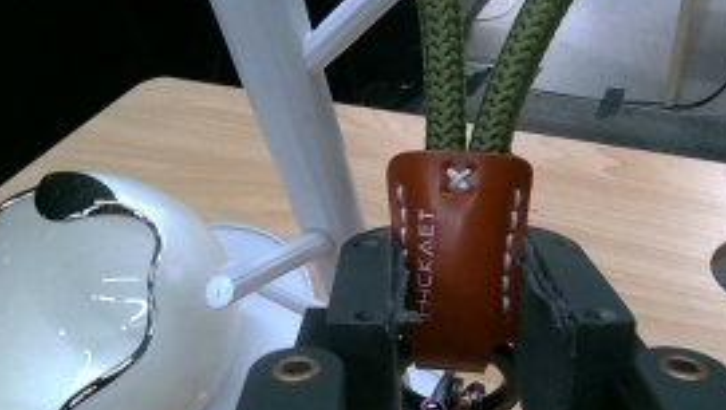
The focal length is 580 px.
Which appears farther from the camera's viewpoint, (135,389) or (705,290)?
(705,290)

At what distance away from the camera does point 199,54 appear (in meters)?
1.250

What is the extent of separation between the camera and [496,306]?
9.1 cm

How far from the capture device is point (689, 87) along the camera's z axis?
138.7 cm

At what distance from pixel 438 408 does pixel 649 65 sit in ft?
5.362

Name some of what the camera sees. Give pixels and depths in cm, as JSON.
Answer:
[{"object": "thin white peg", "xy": [269, 271], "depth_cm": 13.6}, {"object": "keychain", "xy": [459, 258], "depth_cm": 9.0}]

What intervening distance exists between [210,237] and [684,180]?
0.272 metres

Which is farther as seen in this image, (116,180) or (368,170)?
(368,170)

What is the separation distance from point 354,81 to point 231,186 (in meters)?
1.058

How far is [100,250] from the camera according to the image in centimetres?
29.3

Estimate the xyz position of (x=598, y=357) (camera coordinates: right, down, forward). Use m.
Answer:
(0.030, 0.019, 0.071)

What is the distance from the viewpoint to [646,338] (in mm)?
265

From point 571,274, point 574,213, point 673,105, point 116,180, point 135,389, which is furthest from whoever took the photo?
point 673,105

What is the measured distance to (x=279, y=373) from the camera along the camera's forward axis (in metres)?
0.070

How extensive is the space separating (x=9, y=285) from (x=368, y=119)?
26.1 cm

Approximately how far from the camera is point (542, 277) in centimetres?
8.5

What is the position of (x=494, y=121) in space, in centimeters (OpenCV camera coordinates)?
(2.1, -1.3, 9.2)

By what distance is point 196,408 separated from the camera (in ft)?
0.810
